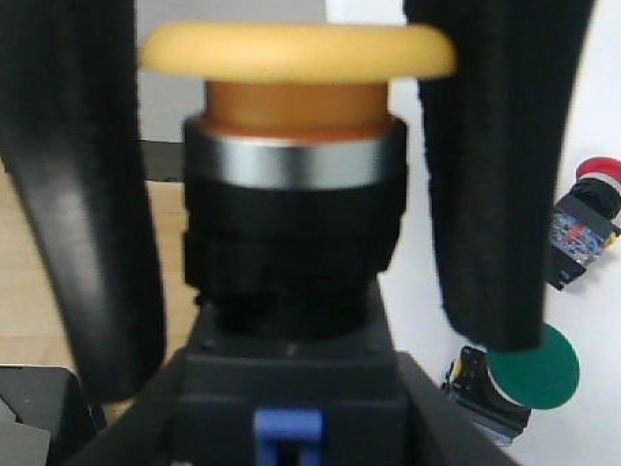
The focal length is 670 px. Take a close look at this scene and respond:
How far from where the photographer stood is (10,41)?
0.222 feet

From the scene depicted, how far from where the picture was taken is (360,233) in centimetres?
8.7

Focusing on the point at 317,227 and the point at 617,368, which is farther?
the point at 617,368

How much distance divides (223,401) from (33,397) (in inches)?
34.97

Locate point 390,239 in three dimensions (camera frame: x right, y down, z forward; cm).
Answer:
(1.1, 0.1, 9.2)

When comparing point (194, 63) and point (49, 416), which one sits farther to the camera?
point (49, 416)

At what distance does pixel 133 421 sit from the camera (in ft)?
0.28

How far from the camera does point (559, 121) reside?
7.7 centimetres

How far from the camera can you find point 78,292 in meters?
0.08

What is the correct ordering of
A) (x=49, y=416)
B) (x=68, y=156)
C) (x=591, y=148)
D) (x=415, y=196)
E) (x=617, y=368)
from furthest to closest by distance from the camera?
(x=49, y=416) → (x=591, y=148) → (x=415, y=196) → (x=617, y=368) → (x=68, y=156)

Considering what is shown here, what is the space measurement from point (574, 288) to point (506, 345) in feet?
1.10

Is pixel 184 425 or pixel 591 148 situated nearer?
pixel 184 425

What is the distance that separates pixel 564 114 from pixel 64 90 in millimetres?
55

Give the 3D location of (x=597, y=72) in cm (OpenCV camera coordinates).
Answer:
(20.3, -11.4, 48.5)

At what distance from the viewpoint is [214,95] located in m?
0.09

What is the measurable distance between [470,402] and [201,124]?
25.5 cm

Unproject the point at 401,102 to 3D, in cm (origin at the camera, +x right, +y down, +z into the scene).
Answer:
(6.0, -8.6, 44.6)

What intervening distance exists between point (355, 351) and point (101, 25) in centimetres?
5.1

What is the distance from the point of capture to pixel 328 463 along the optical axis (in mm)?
86

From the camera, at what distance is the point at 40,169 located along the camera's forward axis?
72mm

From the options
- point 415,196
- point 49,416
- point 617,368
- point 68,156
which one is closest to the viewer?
point 68,156

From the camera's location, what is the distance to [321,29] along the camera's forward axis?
7.6 centimetres

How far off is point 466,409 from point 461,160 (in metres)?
0.25
